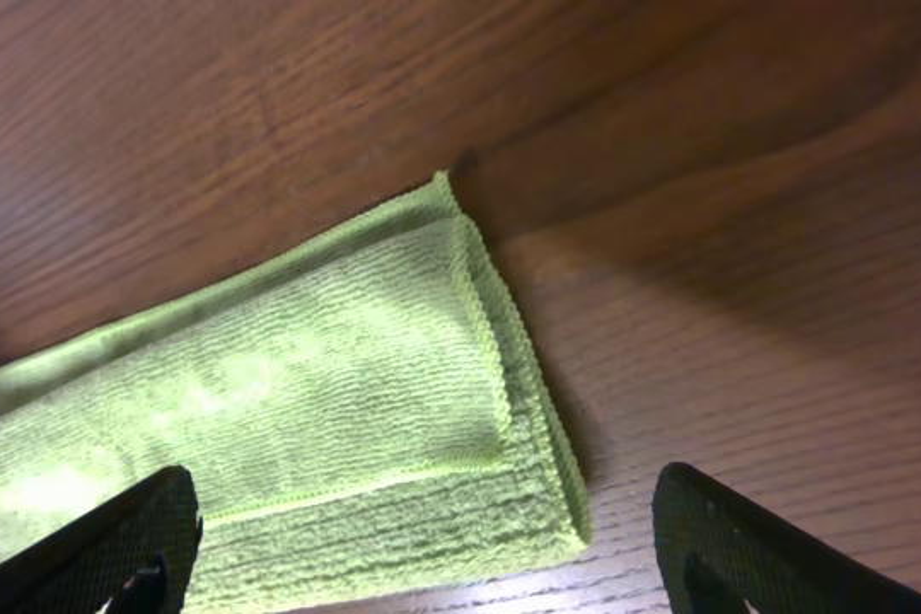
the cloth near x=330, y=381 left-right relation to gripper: left
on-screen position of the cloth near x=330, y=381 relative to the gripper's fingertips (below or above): above
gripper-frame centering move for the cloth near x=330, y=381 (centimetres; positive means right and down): -2.8, 2.1
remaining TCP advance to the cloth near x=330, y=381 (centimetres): 7.4
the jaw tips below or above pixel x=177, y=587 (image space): above
